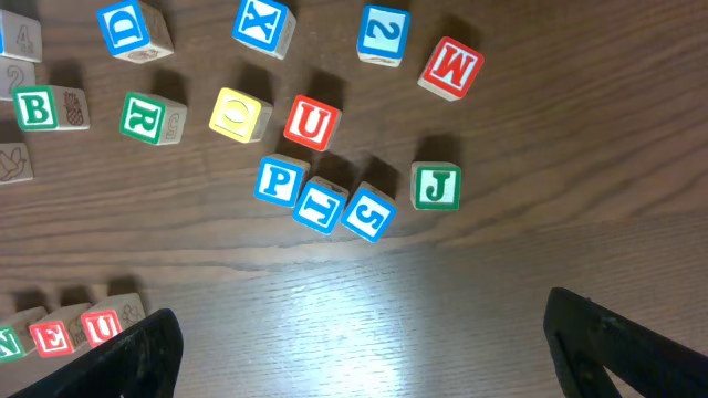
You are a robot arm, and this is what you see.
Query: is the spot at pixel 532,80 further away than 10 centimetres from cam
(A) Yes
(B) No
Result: A
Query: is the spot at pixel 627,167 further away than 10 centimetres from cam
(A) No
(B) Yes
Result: B
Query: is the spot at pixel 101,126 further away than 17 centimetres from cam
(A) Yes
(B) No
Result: A
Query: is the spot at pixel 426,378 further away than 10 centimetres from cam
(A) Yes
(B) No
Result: A
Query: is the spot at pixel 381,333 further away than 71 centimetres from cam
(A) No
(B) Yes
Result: A
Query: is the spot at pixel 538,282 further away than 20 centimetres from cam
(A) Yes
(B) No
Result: A
